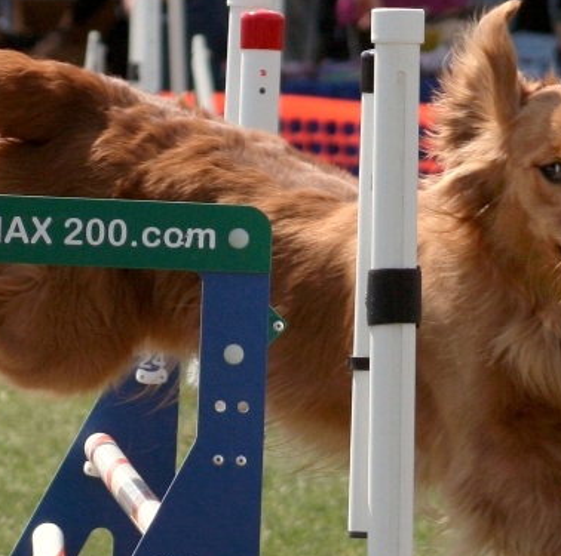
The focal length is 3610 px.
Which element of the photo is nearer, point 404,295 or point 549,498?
point 404,295

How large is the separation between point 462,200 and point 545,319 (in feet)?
1.13

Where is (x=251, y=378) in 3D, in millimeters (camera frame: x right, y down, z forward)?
(-40, 141, 5046)

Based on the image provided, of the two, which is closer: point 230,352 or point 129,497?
point 230,352

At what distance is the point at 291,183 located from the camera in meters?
7.61

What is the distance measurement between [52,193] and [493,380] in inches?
46.4

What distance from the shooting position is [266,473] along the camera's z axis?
12120 millimetres

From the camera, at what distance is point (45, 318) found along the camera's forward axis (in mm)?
7478

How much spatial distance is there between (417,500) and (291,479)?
4823 millimetres

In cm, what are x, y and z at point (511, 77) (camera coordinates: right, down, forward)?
(43, -38, 677)

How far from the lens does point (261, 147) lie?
25.1ft

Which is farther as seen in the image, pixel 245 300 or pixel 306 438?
pixel 306 438

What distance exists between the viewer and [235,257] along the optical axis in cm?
501

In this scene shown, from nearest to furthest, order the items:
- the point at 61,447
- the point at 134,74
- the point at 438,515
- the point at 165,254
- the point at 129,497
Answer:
the point at 165,254
the point at 129,497
the point at 438,515
the point at 61,447
the point at 134,74

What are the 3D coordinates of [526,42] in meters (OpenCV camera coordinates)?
(1.33, -1.28, 19.51)

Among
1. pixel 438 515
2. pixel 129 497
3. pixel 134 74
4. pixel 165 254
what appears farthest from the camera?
pixel 134 74

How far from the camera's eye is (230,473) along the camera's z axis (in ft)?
16.6

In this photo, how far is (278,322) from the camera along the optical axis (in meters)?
6.14

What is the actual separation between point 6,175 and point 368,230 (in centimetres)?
193

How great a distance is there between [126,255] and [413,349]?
481 millimetres

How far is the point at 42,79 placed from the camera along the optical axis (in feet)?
25.3

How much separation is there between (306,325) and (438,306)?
535mm

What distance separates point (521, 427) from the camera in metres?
6.77
